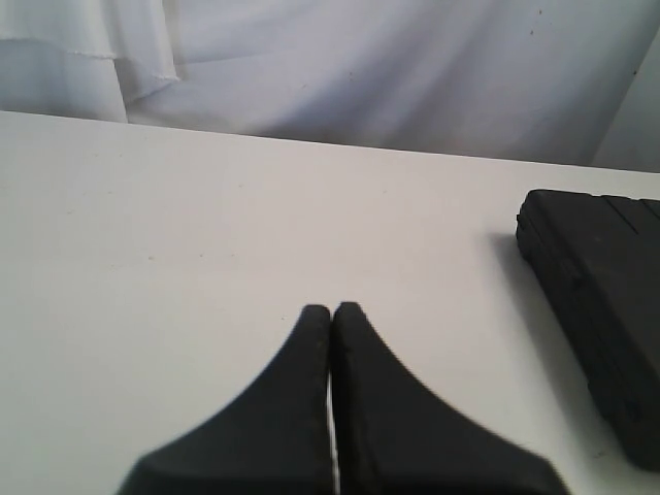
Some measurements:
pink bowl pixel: Not in view
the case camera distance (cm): 35
